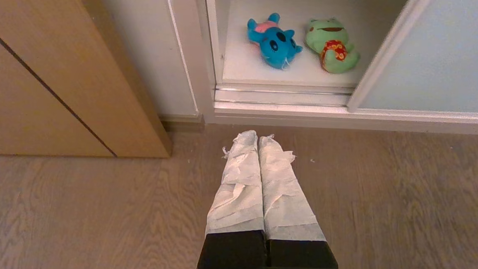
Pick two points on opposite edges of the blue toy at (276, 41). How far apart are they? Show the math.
True size ≈ 15.2 cm
Opposite edges: (262, 22), (291, 61)
Size in pixels = √((291 − 262)² + (61 − 22)²) = 49 px
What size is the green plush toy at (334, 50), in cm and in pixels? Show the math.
True size ≈ 18.2 cm
Opposite edges: (315, 19), (346, 70)
Size in pixels = √((346 − 315)² + (70 − 19)²) = 60 px
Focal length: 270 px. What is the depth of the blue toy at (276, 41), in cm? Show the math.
Distance = focal length × true size / size in pixels = 270 × 15.2 / 49 = 83.8 cm
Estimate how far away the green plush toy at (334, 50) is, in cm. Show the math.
Distance = focal length × true size / size in pixels = 270 × 18.2 / 60 = 81.9 cm
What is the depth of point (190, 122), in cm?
80.4
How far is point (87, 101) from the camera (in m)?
0.53
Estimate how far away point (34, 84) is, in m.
0.49
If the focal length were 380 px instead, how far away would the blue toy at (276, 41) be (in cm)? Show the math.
Distance = focal length × true size / size in pixels = 380 × 15.2 / 49 = 117.9 cm
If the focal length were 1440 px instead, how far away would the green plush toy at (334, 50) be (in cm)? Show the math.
Distance = focal length × true size / size in pixels = 1440 × 18.2 / 60 = 436.8 cm
